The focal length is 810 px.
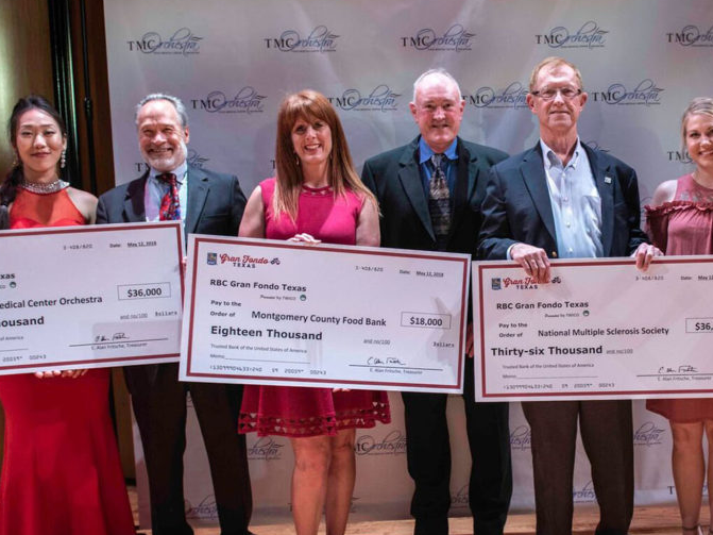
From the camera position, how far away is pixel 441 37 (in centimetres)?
376

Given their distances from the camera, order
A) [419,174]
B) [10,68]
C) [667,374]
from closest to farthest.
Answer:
[667,374] → [419,174] → [10,68]

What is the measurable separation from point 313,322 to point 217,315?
33cm

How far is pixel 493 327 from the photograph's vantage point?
9.25 ft

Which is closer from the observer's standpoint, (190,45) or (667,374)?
(667,374)

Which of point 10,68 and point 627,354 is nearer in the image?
point 627,354

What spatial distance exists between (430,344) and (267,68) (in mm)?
1657

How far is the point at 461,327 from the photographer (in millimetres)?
2815

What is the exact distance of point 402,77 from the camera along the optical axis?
377 cm

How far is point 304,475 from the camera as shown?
2902 mm

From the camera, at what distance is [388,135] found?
3.80m

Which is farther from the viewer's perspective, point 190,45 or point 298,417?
point 190,45

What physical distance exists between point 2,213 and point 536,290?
193 cm

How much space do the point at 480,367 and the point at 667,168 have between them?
64.5 inches

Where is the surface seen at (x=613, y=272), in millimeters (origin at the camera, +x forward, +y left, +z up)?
(2776, -887, -18)

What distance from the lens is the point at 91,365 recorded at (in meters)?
2.91

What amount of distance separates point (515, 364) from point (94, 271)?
1.52 metres

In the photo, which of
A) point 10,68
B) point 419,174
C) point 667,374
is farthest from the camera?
point 10,68

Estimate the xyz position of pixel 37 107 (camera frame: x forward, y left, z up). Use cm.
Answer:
(303, 116, 58)

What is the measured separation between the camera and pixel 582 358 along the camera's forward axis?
9.21ft

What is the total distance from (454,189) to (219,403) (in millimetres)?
1246

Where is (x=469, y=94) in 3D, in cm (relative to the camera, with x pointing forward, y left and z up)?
(378, -52, 80)

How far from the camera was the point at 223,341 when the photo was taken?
9.14 ft
